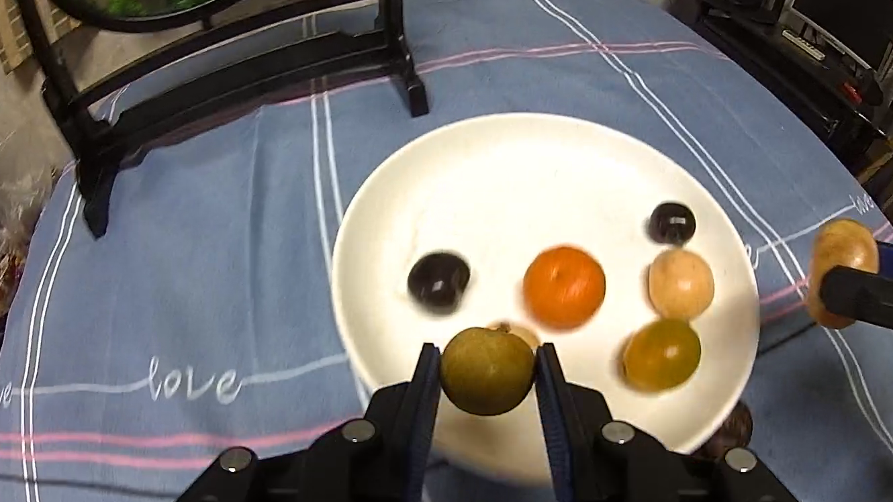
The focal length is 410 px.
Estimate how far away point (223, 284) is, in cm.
23.5
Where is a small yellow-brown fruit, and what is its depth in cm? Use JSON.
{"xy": [830, 245], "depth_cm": 12.1}
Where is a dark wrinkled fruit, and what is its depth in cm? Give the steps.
Position in the image: (439, 278)
Endpoints: (425, 306), (450, 253)
Size in the image = √((450 - 425)² + (306 - 253)²) = 59 px
Real size ≈ 3.1 cm
Depth = focal length × real size / size in the image = 410 × 3.1 / 59 = 21.5 cm
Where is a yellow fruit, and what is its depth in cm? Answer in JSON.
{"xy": [678, 278], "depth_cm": 22.1}
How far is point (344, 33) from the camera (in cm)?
33.7
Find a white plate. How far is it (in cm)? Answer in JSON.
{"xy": [503, 187], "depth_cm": 28.9}
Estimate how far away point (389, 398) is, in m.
0.096
